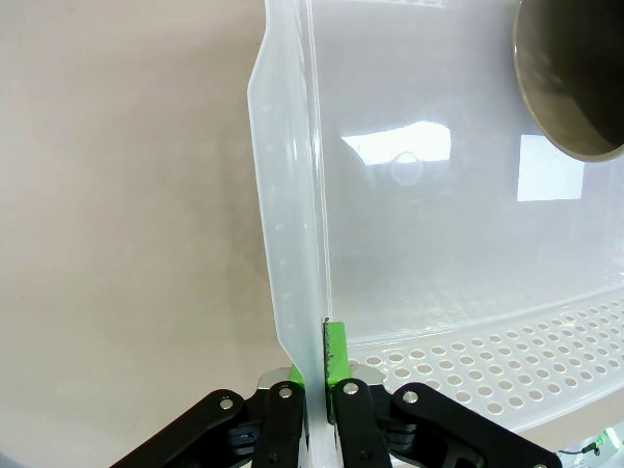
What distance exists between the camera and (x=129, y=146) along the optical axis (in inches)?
6.45

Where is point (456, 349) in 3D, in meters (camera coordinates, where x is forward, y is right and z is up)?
(0.204, 0.086, -0.068)

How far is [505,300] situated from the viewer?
22.4 centimetres

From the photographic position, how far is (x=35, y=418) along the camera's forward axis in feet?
0.68

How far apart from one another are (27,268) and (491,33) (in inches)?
11.46

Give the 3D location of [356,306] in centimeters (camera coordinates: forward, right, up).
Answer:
(20.8, 2.5, -4.1)

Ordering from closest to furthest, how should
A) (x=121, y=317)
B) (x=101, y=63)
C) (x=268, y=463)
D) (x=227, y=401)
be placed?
(x=268, y=463), (x=227, y=401), (x=101, y=63), (x=121, y=317)

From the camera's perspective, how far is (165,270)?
18.7 centimetres

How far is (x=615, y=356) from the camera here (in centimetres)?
17.0

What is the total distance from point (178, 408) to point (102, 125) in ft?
0.59

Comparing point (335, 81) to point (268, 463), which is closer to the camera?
point (268, 463)

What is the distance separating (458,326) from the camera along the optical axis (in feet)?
0.73

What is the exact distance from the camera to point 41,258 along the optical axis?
6.80 inches

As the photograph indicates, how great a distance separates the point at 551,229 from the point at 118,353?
284 mm

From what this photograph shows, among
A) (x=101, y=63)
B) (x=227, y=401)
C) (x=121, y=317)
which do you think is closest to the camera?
(x=227, y=401)

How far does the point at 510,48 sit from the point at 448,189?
9.1 centimetres

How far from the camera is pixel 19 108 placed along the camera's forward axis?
14.5 cm

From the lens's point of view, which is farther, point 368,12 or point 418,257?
point 418,257

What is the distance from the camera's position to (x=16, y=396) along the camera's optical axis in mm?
198

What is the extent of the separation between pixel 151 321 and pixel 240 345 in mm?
53

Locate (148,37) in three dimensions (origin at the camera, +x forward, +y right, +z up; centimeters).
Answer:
(14.8, -7.6, 9.2)

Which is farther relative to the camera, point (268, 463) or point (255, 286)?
point (255, 286)

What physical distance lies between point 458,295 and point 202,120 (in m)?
0.17
